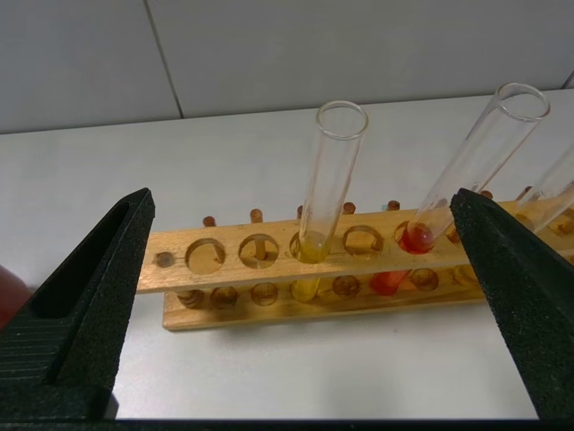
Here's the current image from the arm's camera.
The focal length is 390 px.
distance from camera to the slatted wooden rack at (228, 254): 22 cm
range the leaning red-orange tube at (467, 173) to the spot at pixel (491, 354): 17 cm
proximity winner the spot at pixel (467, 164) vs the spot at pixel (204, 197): The spot at pixel (467, 164)
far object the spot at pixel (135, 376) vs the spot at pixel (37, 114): The spot at pixel (37, 114)
